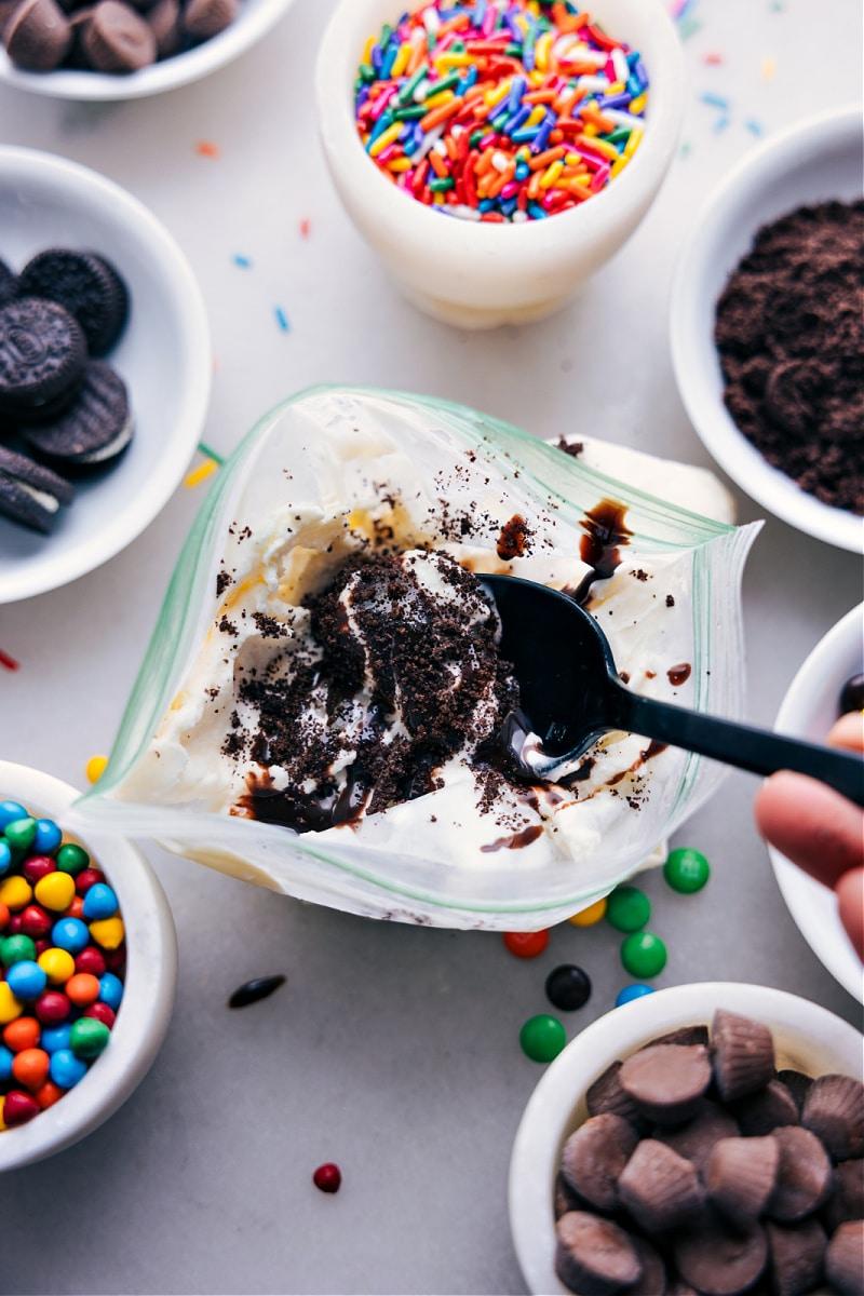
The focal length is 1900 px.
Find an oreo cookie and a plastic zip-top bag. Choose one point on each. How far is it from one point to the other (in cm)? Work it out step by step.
Oreo cookie: at (80, 292), depth ≈ 48.7 cm
Plastic zip-top bag: at (393, 662), depth ≈ 42.3 cm
Offset across the image ≈ 12.5 cm
Depth offset = 48.7 − 42.3 = 6.4 cm
Distance = √(offset across the image² + depth offset²) = √(12.5² + 6.4²) = 14.0 cm
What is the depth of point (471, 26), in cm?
48.0
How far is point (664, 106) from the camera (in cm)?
46.1
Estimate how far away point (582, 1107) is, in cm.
43.2
